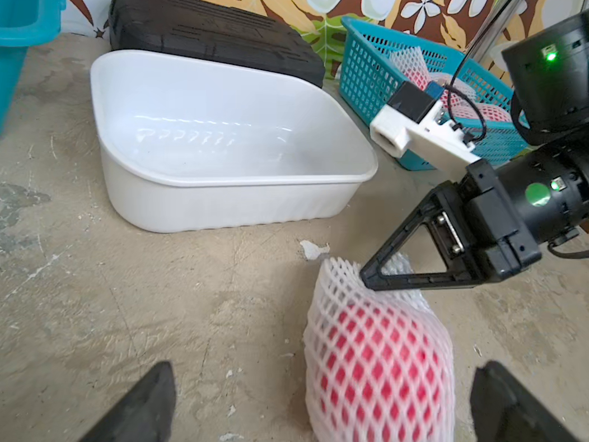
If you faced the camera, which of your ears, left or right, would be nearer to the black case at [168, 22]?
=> right
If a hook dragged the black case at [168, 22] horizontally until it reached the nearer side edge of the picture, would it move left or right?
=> left
